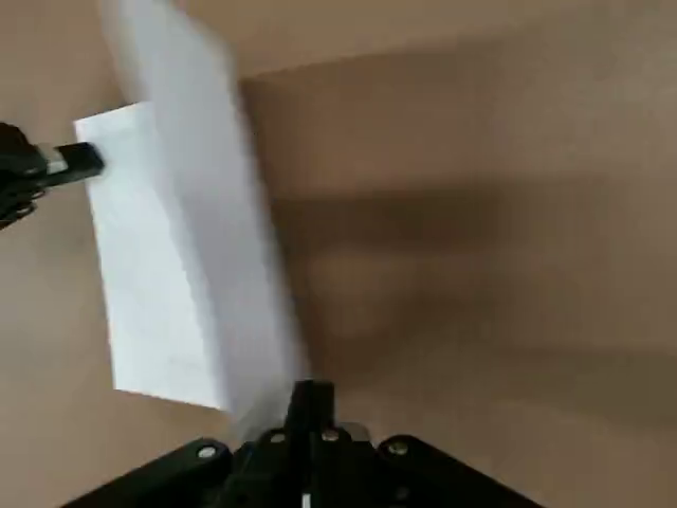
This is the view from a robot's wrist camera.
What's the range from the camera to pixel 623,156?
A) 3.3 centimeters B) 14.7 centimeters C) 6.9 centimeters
B

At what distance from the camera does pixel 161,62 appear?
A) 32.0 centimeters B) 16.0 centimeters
B

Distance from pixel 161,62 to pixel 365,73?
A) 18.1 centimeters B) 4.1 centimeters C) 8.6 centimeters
C

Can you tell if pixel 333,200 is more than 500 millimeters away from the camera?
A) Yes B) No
B

